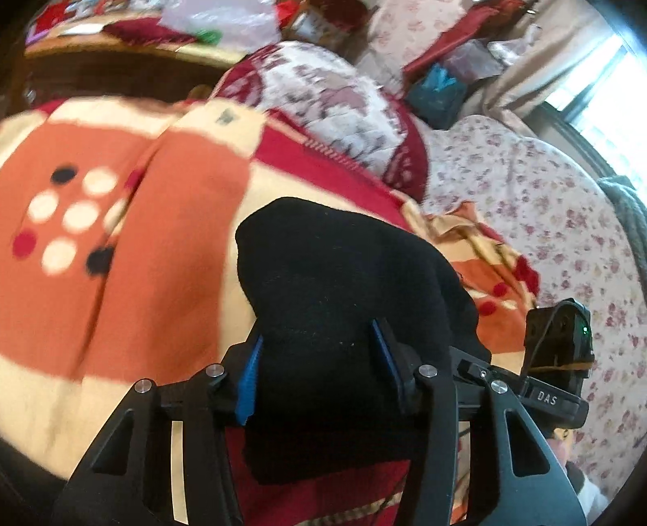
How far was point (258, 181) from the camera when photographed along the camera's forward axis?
0.24m

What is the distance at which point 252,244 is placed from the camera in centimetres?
14.5

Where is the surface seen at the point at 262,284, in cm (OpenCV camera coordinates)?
(-3.2, 1.1, 12.9)

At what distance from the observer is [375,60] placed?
1101 millimetres

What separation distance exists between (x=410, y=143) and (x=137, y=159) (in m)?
0.55

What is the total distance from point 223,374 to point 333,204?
0.911ft

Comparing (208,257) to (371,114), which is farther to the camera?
(371,114)

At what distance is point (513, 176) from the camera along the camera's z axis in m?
0.54

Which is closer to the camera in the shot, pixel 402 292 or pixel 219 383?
pixel 219 383

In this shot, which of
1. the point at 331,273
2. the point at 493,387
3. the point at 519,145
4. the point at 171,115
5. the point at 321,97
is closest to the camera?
the point at 493,387

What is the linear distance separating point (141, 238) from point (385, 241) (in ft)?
0.56

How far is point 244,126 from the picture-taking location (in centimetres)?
30.5

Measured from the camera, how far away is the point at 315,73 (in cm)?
41.9

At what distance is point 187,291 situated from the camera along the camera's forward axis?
15.3 cm

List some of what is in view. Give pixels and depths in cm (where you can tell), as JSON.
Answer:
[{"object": "window", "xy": [608, 88]}, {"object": "black knit pants", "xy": [343, 275], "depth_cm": 13.5}, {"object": "folded floral quilt", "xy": [331, 100], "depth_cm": 41.9}, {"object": "flowered sheet", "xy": [547, 210]}]

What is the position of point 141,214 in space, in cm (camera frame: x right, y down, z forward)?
(-14.3, -3.8, 15.7)

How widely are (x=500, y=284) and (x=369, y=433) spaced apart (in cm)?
43.4

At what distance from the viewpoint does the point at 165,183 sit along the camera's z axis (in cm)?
18.0
